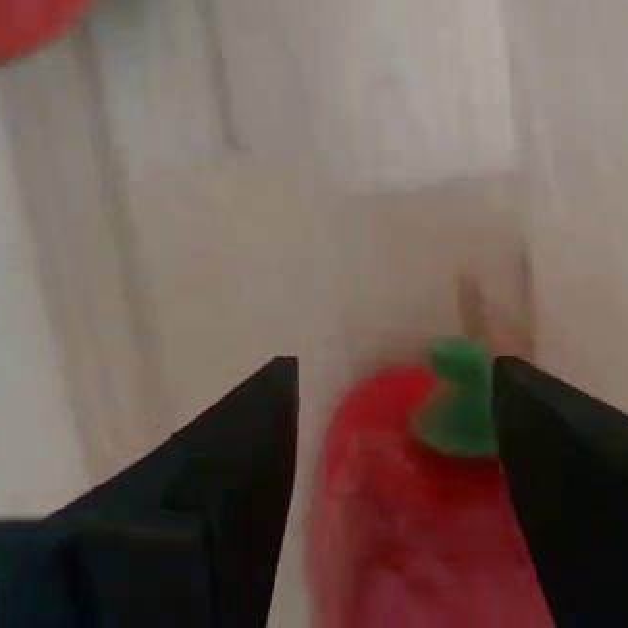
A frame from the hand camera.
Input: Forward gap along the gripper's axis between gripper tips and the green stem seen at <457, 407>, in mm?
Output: 15 millimeters
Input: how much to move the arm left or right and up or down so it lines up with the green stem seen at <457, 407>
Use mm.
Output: 13 millimeters right, 13 millimeters down
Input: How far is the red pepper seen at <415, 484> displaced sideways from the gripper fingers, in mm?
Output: 3 millimeters right
